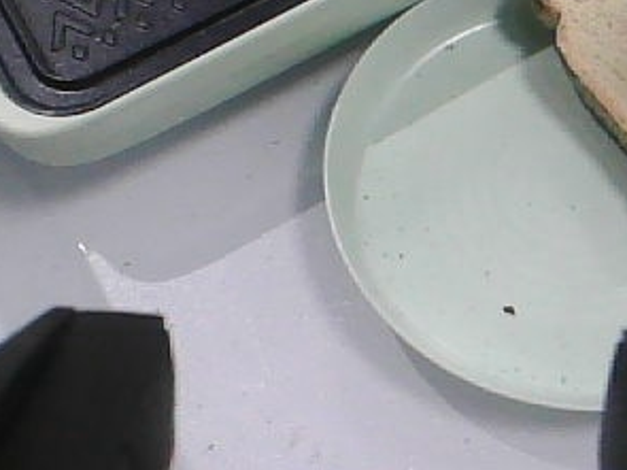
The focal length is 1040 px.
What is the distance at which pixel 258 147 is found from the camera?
16.30 inches

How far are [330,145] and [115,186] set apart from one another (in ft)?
0.291

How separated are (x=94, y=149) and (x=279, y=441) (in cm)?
12.0

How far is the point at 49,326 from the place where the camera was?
0.110m

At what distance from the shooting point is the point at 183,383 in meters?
0.376

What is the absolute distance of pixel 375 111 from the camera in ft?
1.330

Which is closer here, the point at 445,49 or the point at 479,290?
the point at 479,290

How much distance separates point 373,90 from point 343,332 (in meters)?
0.096

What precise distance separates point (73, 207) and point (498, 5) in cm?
18.8

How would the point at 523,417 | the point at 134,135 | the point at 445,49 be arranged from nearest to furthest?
1. the point at 523,417
2. the point at 134,135
3. the point at 445,49

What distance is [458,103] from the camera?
0.408 metres

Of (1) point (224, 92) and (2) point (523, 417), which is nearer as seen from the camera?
(2) point (523, 417)

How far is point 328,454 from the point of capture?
359 millimetres

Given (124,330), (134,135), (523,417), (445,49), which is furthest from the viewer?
(445,49)

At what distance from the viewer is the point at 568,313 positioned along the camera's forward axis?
364 millimetres

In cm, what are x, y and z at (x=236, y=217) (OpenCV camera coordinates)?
(-2.9, -0.7, 40.2)

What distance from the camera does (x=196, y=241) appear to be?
1.310ft

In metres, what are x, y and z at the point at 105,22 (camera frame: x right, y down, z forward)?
(-0.075, -0.077, 0.379)

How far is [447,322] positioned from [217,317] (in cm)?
8.3

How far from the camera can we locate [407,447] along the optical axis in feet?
1.169

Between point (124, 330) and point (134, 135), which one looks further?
point (134, 135)

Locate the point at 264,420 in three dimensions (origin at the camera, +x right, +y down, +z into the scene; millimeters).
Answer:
(-16, 63, 367)

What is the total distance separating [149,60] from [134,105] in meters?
0.017
